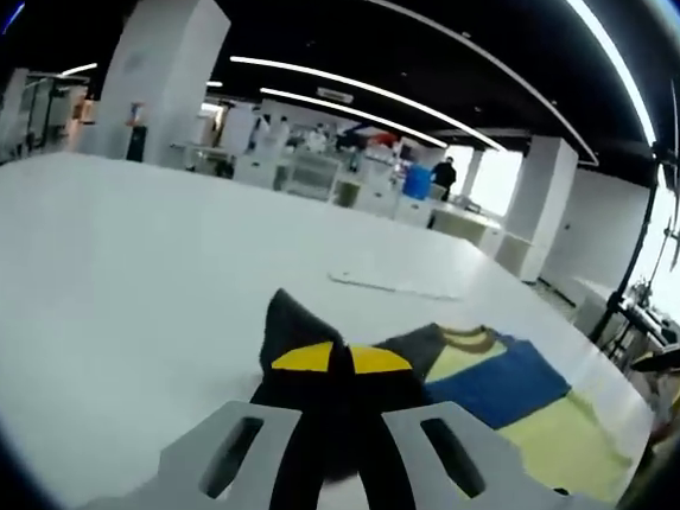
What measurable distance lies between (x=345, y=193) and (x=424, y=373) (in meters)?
2.317

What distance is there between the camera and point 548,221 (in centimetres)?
324.7

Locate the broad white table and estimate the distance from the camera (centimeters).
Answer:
[127, 279], 25.1 centimeters

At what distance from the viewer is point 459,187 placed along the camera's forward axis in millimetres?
5974

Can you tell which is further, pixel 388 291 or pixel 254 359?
pixel 388 291

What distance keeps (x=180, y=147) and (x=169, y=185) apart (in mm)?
2092

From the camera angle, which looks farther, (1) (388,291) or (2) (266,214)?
(2) (266,214)

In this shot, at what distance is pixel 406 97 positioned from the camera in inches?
176.73

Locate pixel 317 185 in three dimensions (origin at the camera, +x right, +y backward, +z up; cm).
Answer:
(-20.3, -219.8, 62.1)

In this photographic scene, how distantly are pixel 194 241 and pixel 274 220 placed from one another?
0.254 m

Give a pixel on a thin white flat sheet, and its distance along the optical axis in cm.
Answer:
(393, 280), 50.4 cm

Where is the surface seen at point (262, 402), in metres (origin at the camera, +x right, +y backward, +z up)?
(-0.024, -0.068, -0.048)

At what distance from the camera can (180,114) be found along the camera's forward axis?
2049mm

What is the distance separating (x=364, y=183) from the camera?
2.319 metres

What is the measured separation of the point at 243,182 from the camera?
211.7cm

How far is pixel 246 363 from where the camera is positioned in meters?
0.226

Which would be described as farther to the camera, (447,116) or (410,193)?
(447,116)

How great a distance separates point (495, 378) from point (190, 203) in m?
0.740

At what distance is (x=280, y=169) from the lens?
2176mm
